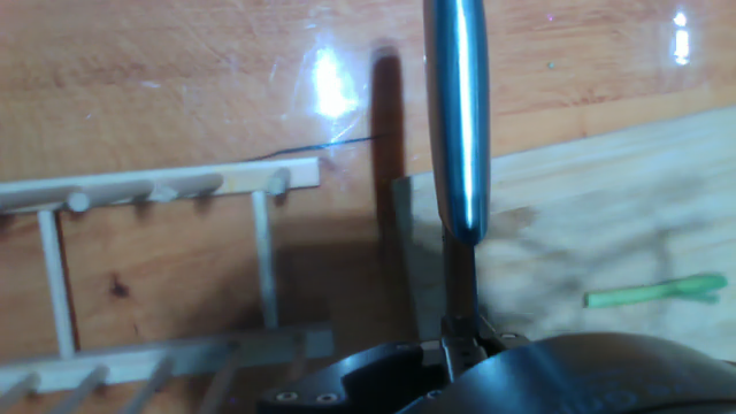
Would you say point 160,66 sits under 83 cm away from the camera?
Yes.
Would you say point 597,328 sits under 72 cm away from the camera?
Yes.
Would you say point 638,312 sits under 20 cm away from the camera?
No.
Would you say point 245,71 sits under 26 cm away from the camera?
No.
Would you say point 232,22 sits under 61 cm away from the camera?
Yes.
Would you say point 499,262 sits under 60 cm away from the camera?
Yes.
